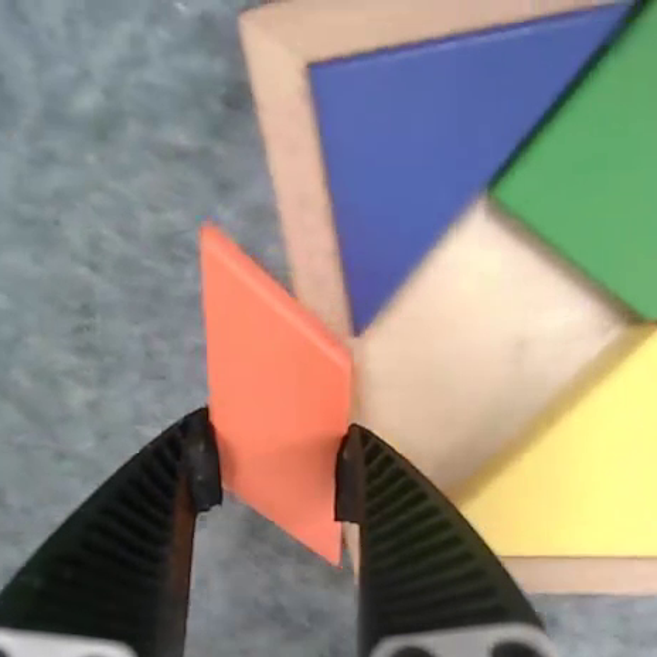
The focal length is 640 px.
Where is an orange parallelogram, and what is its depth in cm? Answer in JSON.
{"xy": [276, 383], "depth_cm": 12.4}
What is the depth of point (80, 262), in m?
0.142
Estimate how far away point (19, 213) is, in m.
0.140
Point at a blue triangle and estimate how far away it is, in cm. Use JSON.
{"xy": [409, 128], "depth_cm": 11.5}
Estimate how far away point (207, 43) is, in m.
0.119
